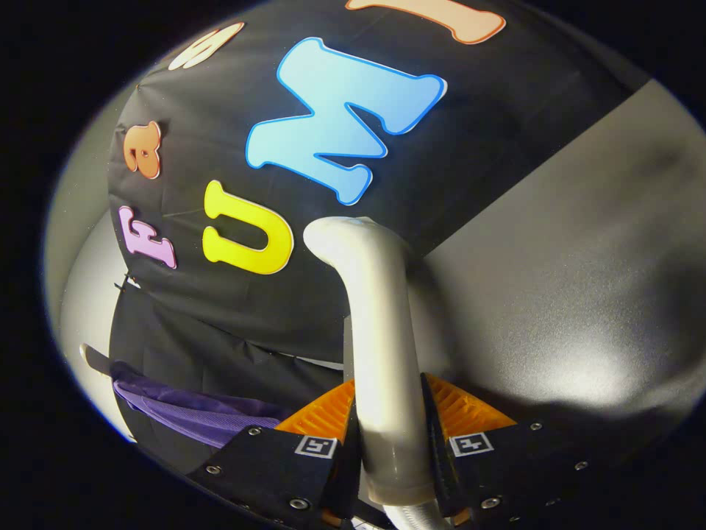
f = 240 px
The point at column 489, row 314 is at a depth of twelve centimetres.
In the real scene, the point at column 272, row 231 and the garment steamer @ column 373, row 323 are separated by fifty-six centimetres, point to point.
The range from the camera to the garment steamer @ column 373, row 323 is twelve centimetres.
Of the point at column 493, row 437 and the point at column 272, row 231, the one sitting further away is the point at column 272, row 231.
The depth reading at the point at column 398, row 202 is forty-nine centimetres.
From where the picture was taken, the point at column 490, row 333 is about eleven centimetres away.
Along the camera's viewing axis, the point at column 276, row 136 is forty-one centimetres out.
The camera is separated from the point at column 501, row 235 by twelve centimetres.
